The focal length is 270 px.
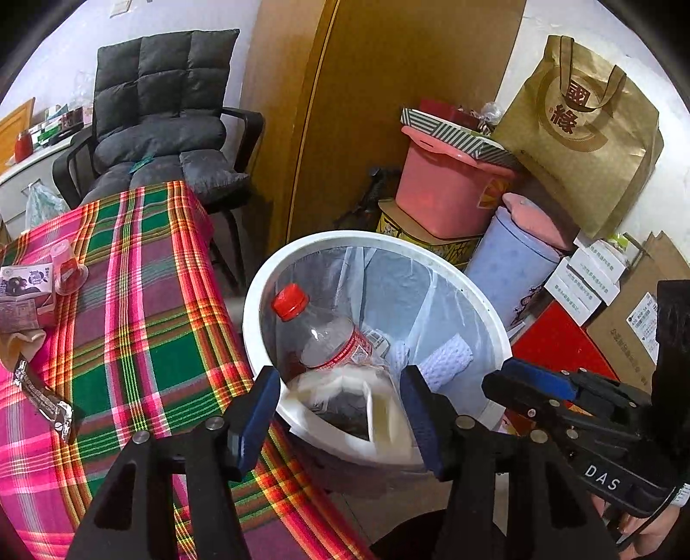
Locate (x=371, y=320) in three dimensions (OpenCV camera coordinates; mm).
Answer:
(41, 26, 369)

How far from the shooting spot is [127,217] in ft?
0.784

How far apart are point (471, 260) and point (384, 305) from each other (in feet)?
1.172

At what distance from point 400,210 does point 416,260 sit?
346mm

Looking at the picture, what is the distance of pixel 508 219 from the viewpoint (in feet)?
1.473

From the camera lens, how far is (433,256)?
0.291 meters

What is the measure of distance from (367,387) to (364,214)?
549 millimetres

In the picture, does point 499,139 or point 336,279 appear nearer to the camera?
point 336,279

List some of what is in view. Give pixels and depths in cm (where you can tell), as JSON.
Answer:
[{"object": "blue canister", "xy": [508, 272], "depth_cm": 46.8}, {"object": "plaid table", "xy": [142, 327], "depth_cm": 15.5}, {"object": "plastic cup", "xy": [68, 269]}, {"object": "dark padded chair", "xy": [160, 129], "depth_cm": 47.7}, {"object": "white bin", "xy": [251, 312], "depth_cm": 18.3}, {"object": "small carton", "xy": [26, 280]}]

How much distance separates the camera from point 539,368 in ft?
0.447

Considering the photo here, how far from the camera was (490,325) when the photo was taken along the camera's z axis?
23.9 cm

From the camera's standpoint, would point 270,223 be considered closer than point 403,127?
No

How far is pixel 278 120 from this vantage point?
47.4cm

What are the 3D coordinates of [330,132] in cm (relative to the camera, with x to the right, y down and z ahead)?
(-2.3, -33.4, 44.8)

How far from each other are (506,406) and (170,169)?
0.677m

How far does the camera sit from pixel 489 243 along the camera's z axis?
19.75 inches

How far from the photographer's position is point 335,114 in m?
0.420

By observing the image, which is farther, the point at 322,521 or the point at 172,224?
the point at 172,224
